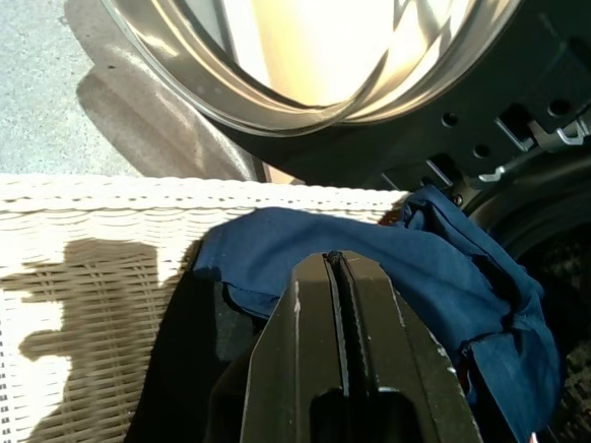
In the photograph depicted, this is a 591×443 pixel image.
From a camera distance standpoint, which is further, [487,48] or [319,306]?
[487,48]

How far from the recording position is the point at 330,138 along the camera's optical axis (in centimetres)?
30.9

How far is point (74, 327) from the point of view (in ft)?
0.68

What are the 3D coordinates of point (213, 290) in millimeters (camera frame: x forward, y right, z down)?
(232, -48, 40)

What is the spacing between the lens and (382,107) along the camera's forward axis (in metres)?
0.27

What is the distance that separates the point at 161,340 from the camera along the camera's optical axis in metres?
0.22

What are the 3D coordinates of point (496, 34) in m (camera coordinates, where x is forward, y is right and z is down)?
(0.204, 0.103, -0.096)

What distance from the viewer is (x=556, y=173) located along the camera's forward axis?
0.27 m

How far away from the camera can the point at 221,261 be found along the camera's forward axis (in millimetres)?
229

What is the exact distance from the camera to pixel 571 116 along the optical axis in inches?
8.62

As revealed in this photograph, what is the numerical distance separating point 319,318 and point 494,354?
22.1 cm

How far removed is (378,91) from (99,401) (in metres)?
0.24

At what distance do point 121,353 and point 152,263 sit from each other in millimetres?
53

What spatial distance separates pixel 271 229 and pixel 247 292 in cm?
4.0

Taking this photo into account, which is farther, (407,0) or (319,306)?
(407,0)

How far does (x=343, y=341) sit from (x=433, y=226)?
0.24 metres

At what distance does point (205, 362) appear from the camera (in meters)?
0.22

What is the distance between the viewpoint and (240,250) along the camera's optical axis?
23.1 cm

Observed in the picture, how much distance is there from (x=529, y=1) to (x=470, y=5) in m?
0.03

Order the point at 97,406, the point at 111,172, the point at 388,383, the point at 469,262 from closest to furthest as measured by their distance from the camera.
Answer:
the point at 388,383, the point at 97,406, the point at 469,262, the point at 111,172

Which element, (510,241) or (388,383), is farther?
(510,241)

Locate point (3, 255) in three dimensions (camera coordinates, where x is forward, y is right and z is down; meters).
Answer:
(0.181, -0.137, 0.016)

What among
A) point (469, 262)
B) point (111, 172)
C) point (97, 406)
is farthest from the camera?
point (111, 172)
